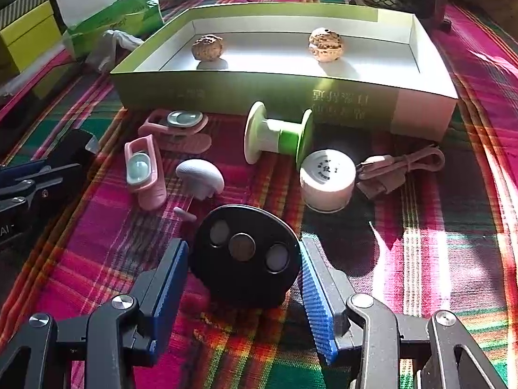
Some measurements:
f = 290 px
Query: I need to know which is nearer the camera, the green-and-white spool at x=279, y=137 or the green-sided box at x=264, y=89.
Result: The green-and-white spool
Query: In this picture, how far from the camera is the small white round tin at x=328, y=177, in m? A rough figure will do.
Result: About 0.13 m
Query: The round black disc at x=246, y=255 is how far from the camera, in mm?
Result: About 112 mm
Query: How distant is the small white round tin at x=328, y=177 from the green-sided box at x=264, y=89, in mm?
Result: About 70 mm
